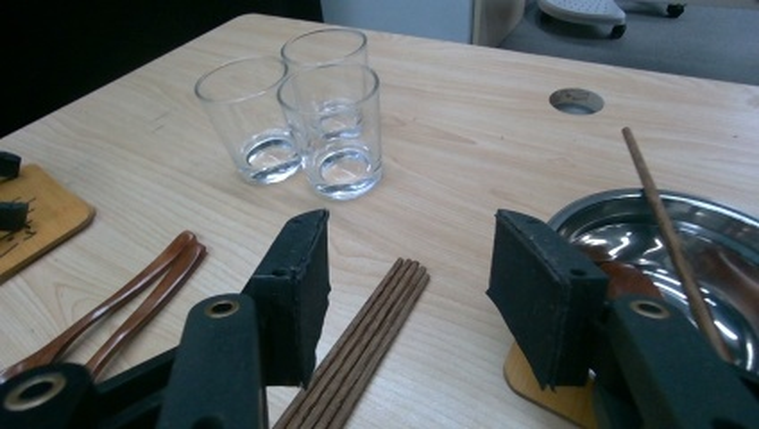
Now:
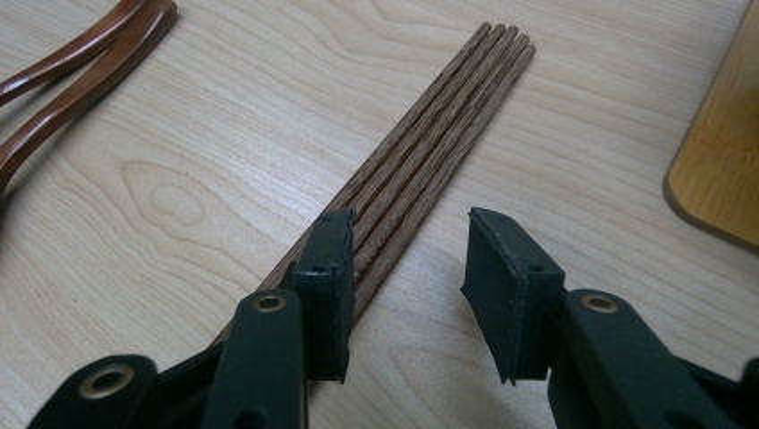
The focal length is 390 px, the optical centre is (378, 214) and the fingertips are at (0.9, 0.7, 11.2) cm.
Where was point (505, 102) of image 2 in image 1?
[411, 314]
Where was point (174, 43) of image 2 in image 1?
[203, 274]
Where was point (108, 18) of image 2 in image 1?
[162, 258]
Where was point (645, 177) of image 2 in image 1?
[493, 364]
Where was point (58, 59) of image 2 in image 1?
[128, 290]
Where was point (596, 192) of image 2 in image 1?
[464, 375]
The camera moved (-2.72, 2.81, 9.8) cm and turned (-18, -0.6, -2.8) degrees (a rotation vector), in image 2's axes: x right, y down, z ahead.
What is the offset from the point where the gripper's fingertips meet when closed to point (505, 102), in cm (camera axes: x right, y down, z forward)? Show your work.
Match in image 1: (411, 314)
Lens distortion: small
With the camera's turn undone = (411, 314) rotated by (18, 0.6, 2.8) degrees = (412, 191)
Shift in x = 412 − 505 = -93 px
Pixels from centre = 412 − 378 = 34 px
Depth = (focal length × move right − pixels from centre × move ahead) / shift = (390 × (-2.72) − 34 × 9.8) / (-93) = (-1060.8 − 333.2) / (-93) = -1394 / (-93) = 15.0 cm
Right of the camera = (x − centre x) × depth / focal length = (505 − 378) × 15.0 / 390 = 4.9 cm
Down from the camera = (y − centre y) × depth / focal length = (102 − 214) × 15.0 / 390 = -4.3 cm
From the fingertips = (right, down, depth) − fingertips = (4.9, -4.3, 15.0) − (0.9, 0.7, 11.2) = (4.0, -5.0, 3.8) cm
If I closed now, would that point be between the fingertips? no
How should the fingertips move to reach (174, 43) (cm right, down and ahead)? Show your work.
Match in image 1: (203, 274)
Lens distortion: small
With the camera's turn undone = (203, 274) rotated by (18, 0.6, 2.8) degrees = (207, 142)
Shift in y = 142 − 43 = 99 px
Pixels from centre = 142 − 214 = -72 px
Depth = (focal length × move down − pixels from centre × move ahead) / shift = (390 × 2.81 − (-72) × 9.8) / 99 = (1095.9 − (-705.6)) / 99 = 1801.5 / 99 = 18.2 cm
Right of the camera = (x − centre x) × depth / focal length = (174 − 378) × 18.2 / 390 = -9.5 cm
Down from the camera = (y − centre y) × depth / focal length = (43 − 214) × 18.2 / 390 = -8.0 cm
From the fingertips = (right, down, depth) − fingertips = (-9.5, -8.0, 18.2) − (0.9, 0.7, 11.2) = (-10.4, -8.7, 7.0) cm
If I closed now, would that point be between the fingertips? no
